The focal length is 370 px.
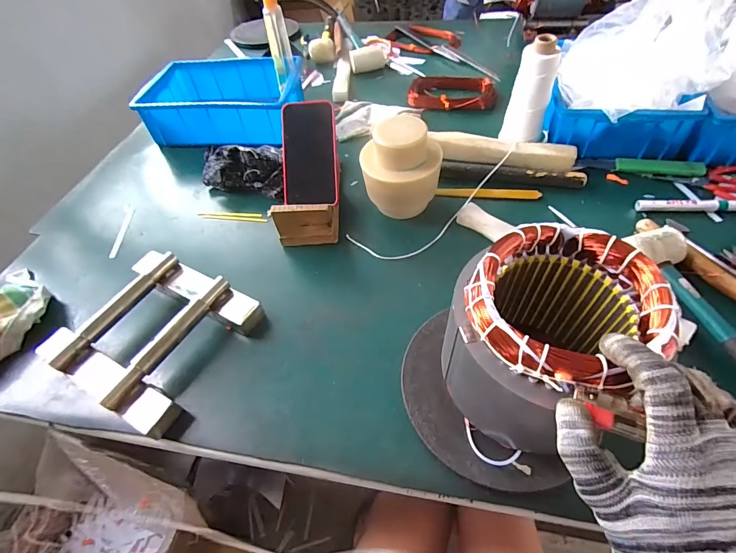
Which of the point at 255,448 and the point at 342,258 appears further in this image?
the point at 342,258

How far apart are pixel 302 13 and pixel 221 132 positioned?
115.3 centimetres

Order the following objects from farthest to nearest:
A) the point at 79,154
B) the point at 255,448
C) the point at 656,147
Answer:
the point at 79,154 > the point at 656,147 > the point at 255,448

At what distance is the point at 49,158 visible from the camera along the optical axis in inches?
43.39

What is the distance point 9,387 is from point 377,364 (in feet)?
1.414

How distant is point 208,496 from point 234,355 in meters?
0.732

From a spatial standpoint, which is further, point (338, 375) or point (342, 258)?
point (342, 258)

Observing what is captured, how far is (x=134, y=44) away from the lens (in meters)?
1.412

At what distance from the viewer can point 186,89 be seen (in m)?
0.813

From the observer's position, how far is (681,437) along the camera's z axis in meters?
0.188

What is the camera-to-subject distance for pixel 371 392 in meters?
0.407

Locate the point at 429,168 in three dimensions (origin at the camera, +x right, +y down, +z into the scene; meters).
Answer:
(0.083, -0.146, 0.507)

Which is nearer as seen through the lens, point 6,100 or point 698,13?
point 698,13

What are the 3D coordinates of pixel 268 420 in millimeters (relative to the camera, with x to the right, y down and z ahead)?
(-105, 152, 396)

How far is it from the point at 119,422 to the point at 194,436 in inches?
2.99

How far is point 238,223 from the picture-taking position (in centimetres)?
59.1

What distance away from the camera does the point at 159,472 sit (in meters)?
0.655

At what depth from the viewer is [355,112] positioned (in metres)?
0.733

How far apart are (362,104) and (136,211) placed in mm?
464

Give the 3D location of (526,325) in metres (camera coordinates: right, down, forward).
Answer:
(0.169, 0.052, 0.398)

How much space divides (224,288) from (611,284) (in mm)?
407

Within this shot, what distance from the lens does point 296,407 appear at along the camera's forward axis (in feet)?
1.323

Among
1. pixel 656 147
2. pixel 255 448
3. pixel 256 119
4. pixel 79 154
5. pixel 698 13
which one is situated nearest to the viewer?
pixel 255 448
